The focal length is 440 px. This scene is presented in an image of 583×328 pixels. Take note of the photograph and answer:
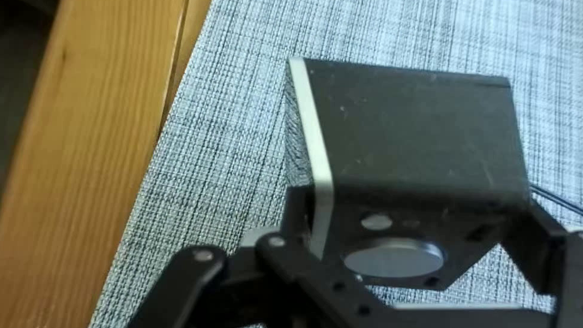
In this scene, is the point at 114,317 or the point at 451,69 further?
the point at 451,69

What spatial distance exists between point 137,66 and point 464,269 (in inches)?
9.01

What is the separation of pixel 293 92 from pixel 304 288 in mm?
77

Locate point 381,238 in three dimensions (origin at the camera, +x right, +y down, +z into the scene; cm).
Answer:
(3.1, 2.6, 15.2)

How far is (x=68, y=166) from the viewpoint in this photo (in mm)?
270

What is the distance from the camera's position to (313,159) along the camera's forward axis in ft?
0.452

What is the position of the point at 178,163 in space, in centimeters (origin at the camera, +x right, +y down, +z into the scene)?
(-6.8, -0.1, 27.2)

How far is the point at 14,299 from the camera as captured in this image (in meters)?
0.250

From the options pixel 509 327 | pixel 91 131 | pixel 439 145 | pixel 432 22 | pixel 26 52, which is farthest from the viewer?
pixel 26 52

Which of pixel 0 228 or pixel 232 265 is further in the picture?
pixel 0 228

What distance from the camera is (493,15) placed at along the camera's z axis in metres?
0.316

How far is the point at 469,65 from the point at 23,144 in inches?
11.48

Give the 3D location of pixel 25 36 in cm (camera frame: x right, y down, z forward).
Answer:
(-58.6, -28.2, 101.1)

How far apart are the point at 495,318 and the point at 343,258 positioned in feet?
0.249

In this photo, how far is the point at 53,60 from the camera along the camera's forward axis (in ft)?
0.939

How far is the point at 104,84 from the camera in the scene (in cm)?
28.4

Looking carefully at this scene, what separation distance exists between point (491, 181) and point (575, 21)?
26.4 cm

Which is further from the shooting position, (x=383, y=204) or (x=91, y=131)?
(x=91, y=131)

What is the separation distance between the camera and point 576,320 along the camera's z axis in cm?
7.9

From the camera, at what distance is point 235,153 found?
0.275 meters

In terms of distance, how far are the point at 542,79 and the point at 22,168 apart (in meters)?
0.343

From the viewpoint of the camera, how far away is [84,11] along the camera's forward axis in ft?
0.975

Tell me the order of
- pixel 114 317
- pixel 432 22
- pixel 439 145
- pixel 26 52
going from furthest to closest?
pixel 26 52 > pixel 432 22 > pixel 114 317 > pixel 439 145
